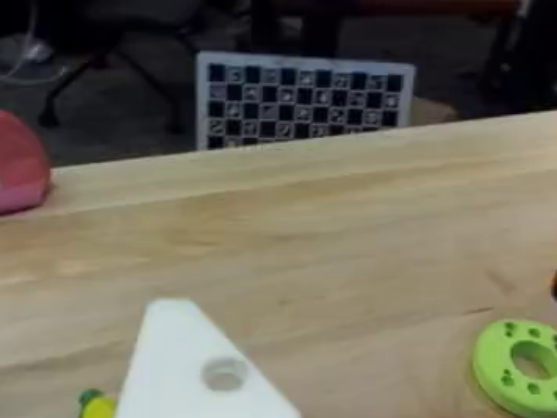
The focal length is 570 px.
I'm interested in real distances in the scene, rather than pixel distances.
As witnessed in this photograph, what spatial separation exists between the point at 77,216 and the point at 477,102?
2550 millimetres

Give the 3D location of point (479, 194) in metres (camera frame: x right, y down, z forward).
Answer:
(0.232, -0.016, 0.650)

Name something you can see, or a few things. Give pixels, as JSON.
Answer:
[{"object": "bare white holder", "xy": [201, 396]}]

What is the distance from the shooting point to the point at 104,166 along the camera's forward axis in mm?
664

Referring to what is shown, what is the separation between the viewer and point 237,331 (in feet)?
1.57

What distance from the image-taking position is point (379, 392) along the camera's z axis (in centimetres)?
43.6

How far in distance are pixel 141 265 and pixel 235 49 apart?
8.847ft

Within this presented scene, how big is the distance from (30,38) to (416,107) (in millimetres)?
1968

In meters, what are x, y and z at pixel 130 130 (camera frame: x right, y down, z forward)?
(-0.640, -0.337, 2.519)

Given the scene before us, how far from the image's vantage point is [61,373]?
1.445 feet

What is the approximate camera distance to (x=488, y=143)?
0.74 meters

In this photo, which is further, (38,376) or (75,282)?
(75,282)

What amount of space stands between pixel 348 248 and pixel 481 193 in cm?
19.3

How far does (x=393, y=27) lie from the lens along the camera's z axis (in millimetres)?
3520

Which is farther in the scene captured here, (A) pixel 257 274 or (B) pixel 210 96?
(B) pixel 210 96

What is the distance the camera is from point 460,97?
2.83m

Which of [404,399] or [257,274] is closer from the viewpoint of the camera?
[404,399]

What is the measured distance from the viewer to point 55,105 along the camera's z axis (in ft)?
8.71
